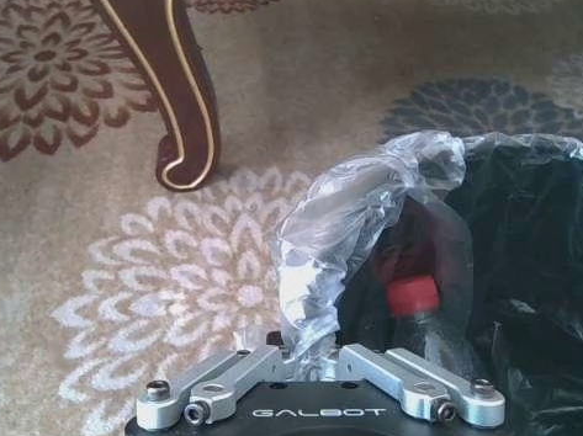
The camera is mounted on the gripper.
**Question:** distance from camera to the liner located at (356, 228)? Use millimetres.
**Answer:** It's about 169 millimetres away.

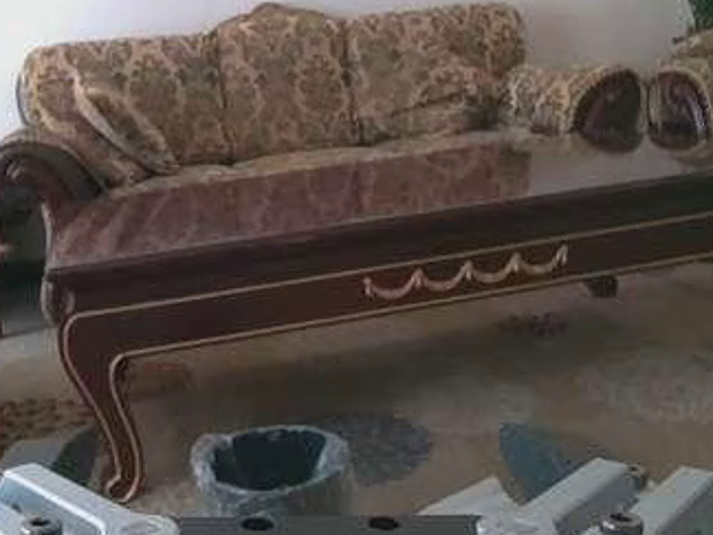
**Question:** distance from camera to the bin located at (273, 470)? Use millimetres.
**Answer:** It's about 1415 millimetres away.

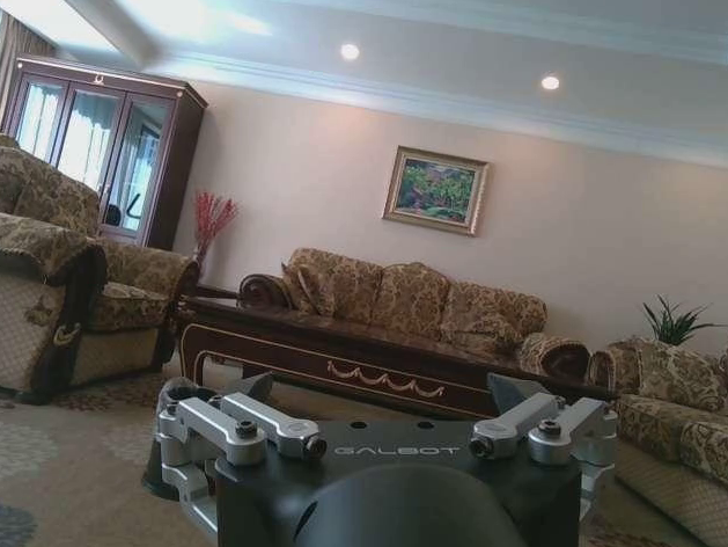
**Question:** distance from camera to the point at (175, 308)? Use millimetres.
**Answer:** It's about 2517 millimetres away.

